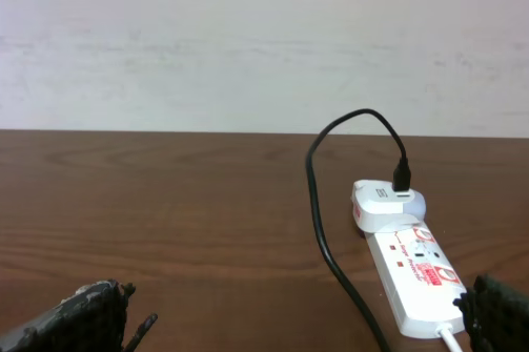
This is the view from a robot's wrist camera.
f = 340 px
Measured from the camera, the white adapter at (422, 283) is 28.3 centimeters away.
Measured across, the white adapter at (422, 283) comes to 6.3 centimeters.
